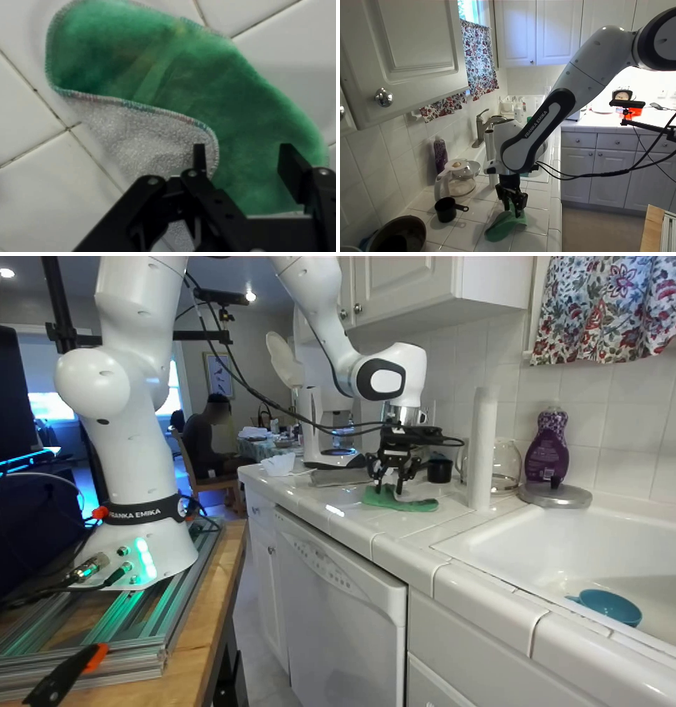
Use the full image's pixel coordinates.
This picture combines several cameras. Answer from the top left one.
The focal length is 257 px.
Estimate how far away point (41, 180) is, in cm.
18.7
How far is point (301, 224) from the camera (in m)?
0.092
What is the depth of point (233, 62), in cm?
15.6
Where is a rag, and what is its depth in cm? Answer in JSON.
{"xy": [181, 74], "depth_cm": 15.9}
